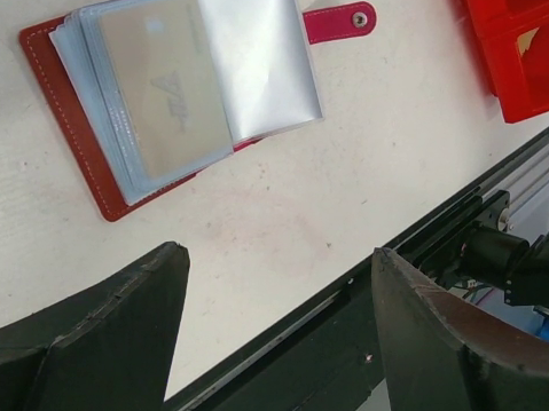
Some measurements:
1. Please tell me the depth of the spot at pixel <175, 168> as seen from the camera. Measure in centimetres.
Depth: 27.6 cm.
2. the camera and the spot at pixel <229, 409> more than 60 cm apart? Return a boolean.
false
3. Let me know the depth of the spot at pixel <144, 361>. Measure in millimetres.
The depth is 113 mm.
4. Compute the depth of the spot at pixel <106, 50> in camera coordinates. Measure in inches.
About 9.2 in.
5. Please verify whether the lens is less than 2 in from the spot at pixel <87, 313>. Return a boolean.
false
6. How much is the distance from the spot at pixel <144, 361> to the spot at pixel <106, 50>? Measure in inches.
I get 6.7 in.
